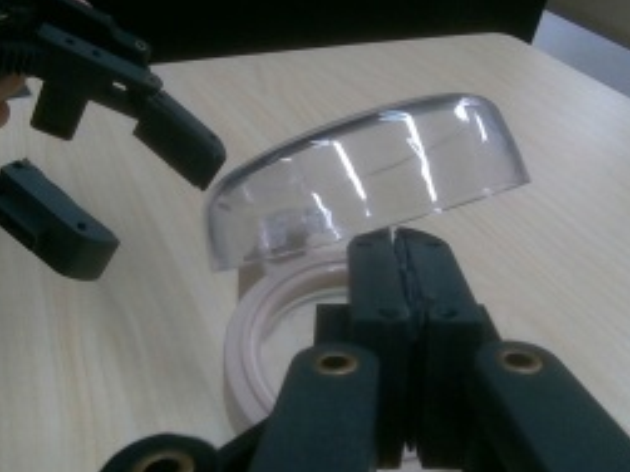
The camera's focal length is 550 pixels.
(1) How far is the spot at column 247, row 340 from the spot at column 402, row 272 (mm)?
Solution: 66 millimeters
(2) Which one is farther, camera-wise: the spot at column 227, row 430 or the spot at column 523, row 222?
Solution: the spot at column 523, row 222
(3) Estimate the camera's range to the spot at column 267, row 141. In mm, please.
Solution: 410 millimeters
(4) In this picture, how far from the camera is the spot at column 247, row 340 (mm)?
Solution: 147 millimeters
(5) The spot at column 475, row 23 is less than 790 millimeters from camera, true? Return a boolean.
Solution: false
(6) Let me know whether the spot at column 402, row 272 is farther from the camera than 41 millimeters. Return a boolean.
Solution: true
